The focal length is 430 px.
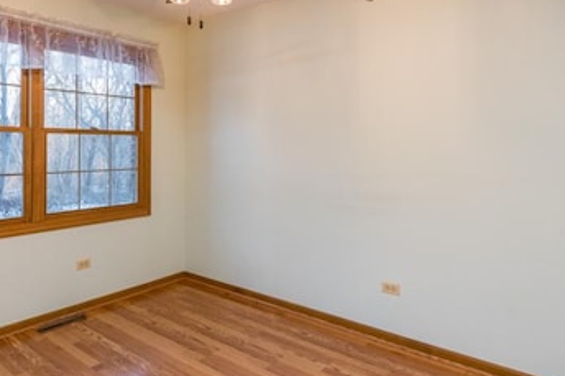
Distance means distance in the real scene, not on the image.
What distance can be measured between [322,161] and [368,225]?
23.0 inches

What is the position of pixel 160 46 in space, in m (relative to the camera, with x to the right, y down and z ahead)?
(-1.19, -1.37, 3.96)

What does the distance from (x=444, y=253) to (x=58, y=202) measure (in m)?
2.84

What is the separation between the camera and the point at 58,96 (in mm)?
3200

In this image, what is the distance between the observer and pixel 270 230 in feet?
12.4

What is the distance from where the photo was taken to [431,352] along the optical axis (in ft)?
10.1

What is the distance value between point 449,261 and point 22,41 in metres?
3.29

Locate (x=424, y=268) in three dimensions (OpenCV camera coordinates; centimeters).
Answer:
(91, 51, 306)

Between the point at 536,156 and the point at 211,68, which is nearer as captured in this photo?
the point at 536,156

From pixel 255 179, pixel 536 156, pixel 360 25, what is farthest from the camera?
pixel 255 179

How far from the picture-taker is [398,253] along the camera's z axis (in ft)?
10.3

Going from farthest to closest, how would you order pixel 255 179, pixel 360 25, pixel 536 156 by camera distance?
pixel 255 179
pixel 360 25
pixel 536 156

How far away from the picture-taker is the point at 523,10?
2587mm

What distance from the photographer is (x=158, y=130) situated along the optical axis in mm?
4060

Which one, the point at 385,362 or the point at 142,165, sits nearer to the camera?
the point at 385,362

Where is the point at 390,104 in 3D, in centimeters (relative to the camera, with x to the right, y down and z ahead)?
(73, -60, 308)

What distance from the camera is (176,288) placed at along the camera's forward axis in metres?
4.14

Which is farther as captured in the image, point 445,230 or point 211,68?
point 211,68

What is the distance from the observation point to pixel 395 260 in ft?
10.4

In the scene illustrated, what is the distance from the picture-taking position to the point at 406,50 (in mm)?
2976

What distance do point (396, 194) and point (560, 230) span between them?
916 mm

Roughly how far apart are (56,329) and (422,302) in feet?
8.47

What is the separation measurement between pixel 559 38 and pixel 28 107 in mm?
3442
